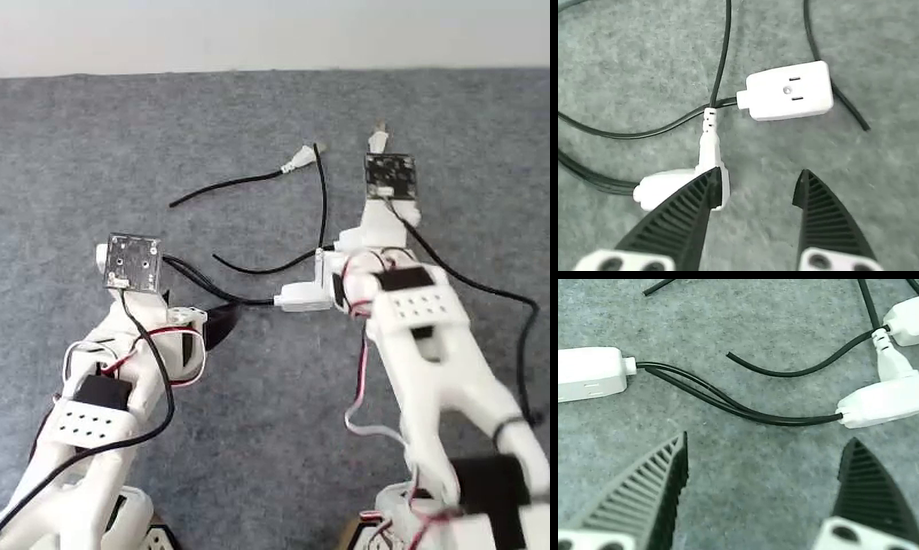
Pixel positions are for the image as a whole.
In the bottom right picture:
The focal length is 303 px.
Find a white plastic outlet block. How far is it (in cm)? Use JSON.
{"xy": [572, 373], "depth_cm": 16.7}
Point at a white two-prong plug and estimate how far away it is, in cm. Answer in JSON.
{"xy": [891, 358], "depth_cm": 19.8}
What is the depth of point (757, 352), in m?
0.216
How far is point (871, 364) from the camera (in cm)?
22.0
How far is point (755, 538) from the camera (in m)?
0.165
